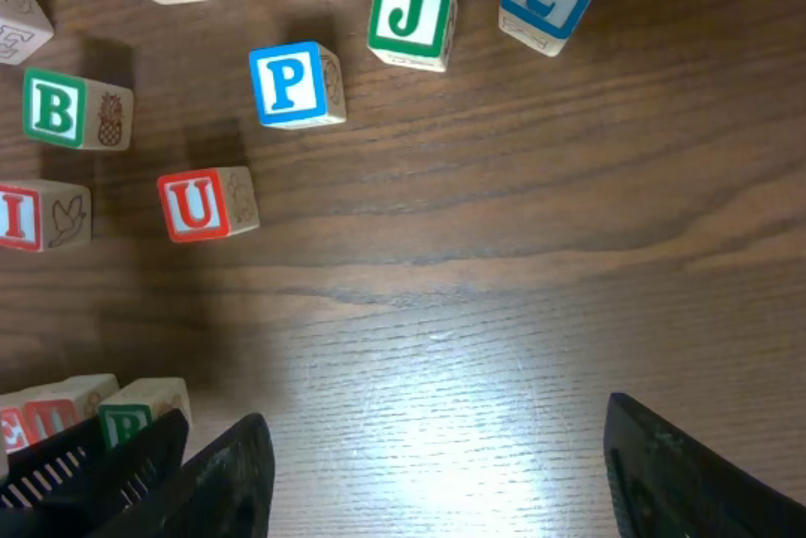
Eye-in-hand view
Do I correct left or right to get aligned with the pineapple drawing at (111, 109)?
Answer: left
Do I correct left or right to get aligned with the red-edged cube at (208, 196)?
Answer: left
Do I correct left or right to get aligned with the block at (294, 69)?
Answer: left
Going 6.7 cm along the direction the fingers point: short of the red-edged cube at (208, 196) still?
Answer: yes
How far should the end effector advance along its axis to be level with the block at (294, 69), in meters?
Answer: 0.139 m
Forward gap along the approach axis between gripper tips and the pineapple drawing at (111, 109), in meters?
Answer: 0.163 m
